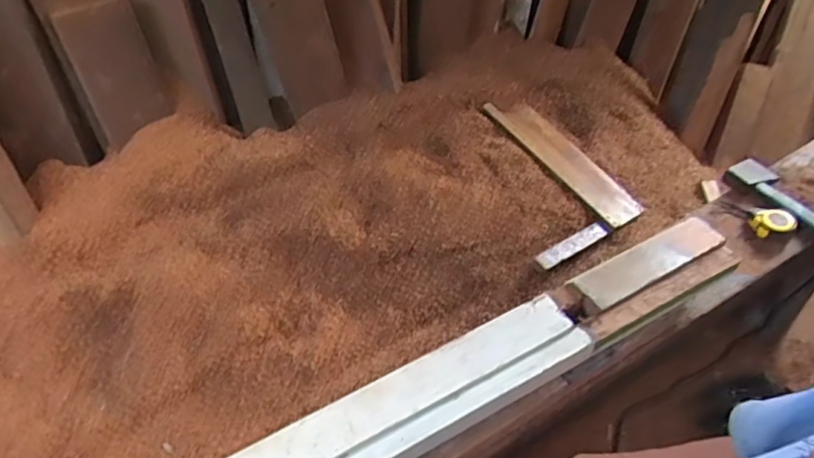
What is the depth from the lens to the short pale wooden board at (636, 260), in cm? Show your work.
Edge pixels: (584, 302), (717, 231)
True span parallel to the image plane ≈ 25.9 cm
Apparent span = √((717 − 584)² + (302 − 231)²) = 151 px
Focal length ≈ 580 px
Depth = focal length × true span ÷ apparent span = 580 × 25.9 ÷ 151 = 99.5 cm
